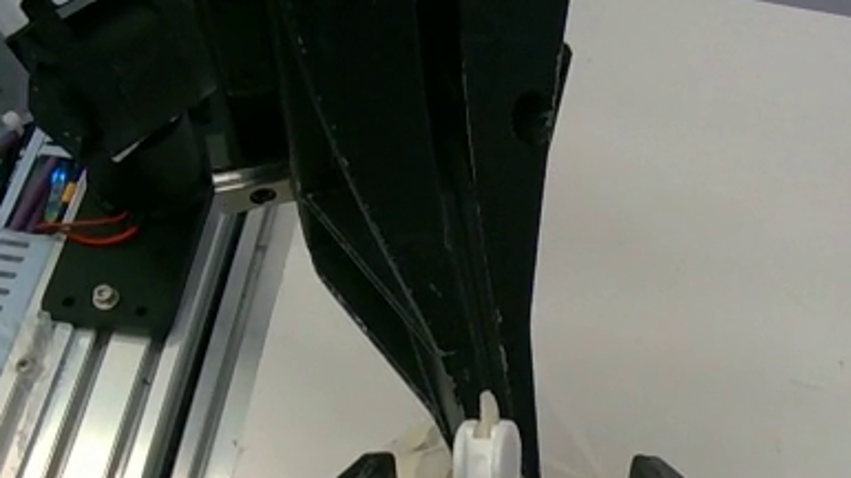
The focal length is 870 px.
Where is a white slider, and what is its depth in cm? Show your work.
Location: (489, 443)
Endpoints: (454, 451), (520, 451)
Span in pixels = 520 − 454 = 66 px
Actual span ≈ 1.3 cm
Depth = focal length × actual span / span in pixels = 870 × 1.3 / 66 = 17.1 cm
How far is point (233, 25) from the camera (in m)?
0.15
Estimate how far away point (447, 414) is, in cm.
17.8
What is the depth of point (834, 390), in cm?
51.9
